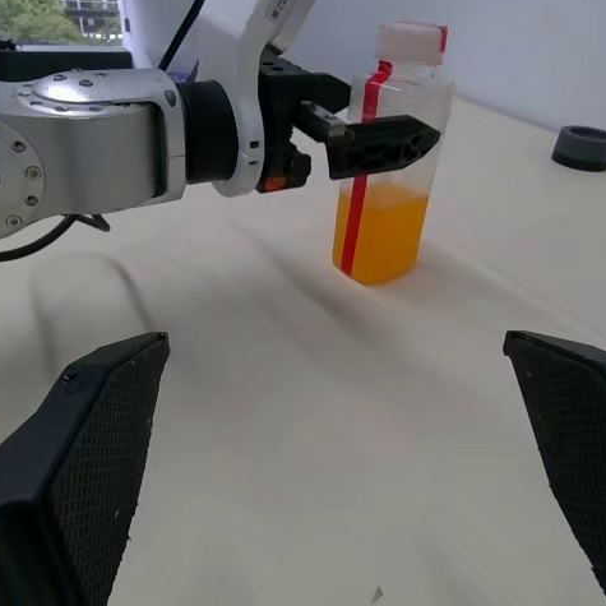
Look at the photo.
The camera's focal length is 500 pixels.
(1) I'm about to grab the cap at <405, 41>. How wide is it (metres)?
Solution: About 0.021 metres across.
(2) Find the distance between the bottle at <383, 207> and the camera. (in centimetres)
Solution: Close to 32.4 centimetres.
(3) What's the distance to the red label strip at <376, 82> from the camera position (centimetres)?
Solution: Roughly 27.5 centimetres.
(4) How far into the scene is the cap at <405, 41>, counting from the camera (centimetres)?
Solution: About 26.6 centimetres.
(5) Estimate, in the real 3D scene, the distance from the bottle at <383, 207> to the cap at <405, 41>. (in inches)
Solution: Best guess: 3.8 inches.
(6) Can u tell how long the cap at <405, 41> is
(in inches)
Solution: My estimate is 1.4 inches.
